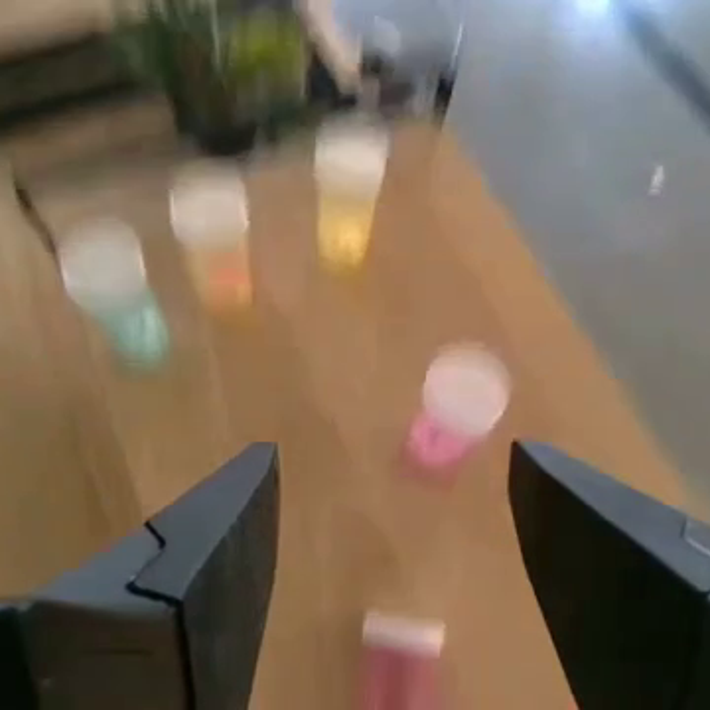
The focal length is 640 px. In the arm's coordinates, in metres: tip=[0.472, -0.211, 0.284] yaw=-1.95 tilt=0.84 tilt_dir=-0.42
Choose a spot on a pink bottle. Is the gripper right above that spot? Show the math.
Pink bottle: at (456, 403)
Spot straight below the gripper: (359, 579)
Offset right in the picture: about 0.027 m
Offset up in the picture: about 0.043 m
Picture right, in the arm's axes = (cos(yaw), sin(yaw)) = (cos(-1.95), sin(-1.95)) = (-0.370, -0.929)
Picture up, in the arm's axes = (-sin(yaw), cos(yaw)) = (0.929, -0.370)
Move = offset right * picture right + offset up * picture up = 0.027 * (-0.370, -0.929) + 0.043 * (0.929, -0.370) = (0.030, -0.041) m
New position = tip + move = (0.472, -0.211) + (0.030, -0.041) = (0.502, -0.252) m
Length of the move = sqrt(0.030^2 + (-0.041)^2) = 0.051 m
Lined up (within 0.02 m)? 0.051 >= 0.02, so no
